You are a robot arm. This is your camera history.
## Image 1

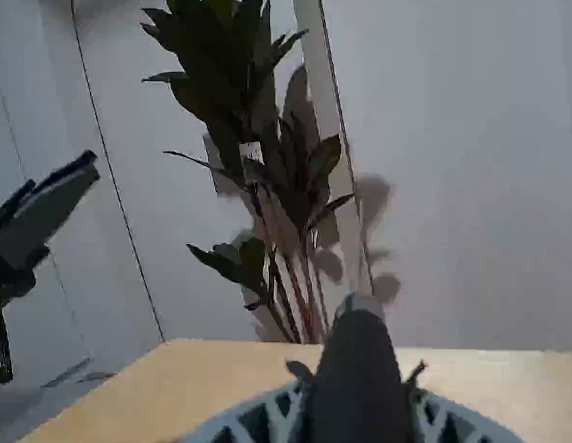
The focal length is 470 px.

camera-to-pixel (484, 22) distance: 1.41 meters
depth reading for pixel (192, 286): 2.39 meters
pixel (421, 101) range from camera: 1.58 meters
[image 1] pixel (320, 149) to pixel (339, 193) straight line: 0.26 meters
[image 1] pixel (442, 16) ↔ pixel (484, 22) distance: 0.14 meters
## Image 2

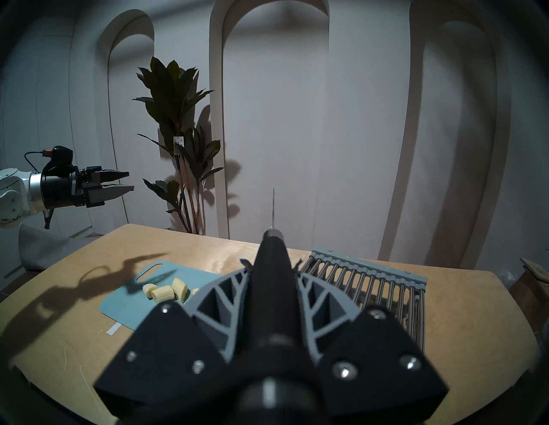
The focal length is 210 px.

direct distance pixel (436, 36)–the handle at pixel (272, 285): 1.96 meters
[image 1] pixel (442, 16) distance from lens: 1.47 meters
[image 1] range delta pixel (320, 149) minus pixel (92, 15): -0.74 meters
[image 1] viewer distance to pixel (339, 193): 1.73 meters
